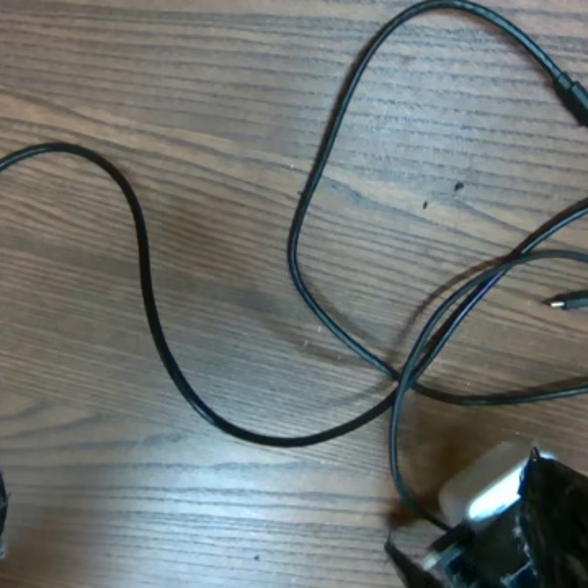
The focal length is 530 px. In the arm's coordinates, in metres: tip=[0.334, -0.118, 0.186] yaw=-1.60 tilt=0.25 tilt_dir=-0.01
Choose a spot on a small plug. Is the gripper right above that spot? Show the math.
Small plug: at (577, 98)
Going straight down, the gripper lands at: (267, 285)
Gap right in the picture ~ 0.149 m
Gap up in the picture ~ 0.096 m
Picture right, in the arm's axes = (cos(yaw), sin(yaw)) = (cos(-1.60), sin(-1.60)) = (-0.029, -1.000)
Picture up, in the arm's axes = (-sin(yaw), cos(yaw)) = (1.000, -0.029)
Move = gap right * picture right + gap up * picture up = 0.149 * (-0.029, -1.000) + 0.096 * (1.000, -0.029) = (0.092, -0.152) m
Goal = tip + move = (0.334, -0.118) + (0.092, -0.152) = (0.426, -0.270) m
Distance to move = sqrt(0.092**2 + (-0.152)**2) = 0.178 m
Lined up (within 0.02 m)? 0.178 >= 0.02, so no
